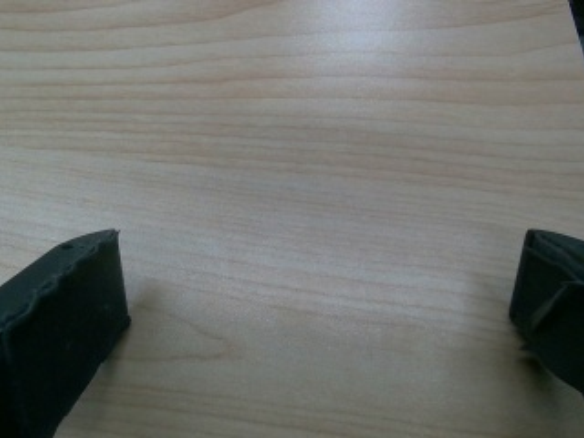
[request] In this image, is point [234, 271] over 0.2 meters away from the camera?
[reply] No.
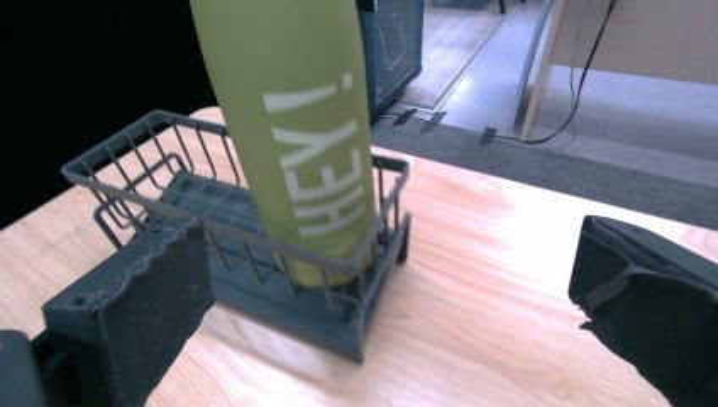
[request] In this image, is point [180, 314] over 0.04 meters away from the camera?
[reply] Yes.
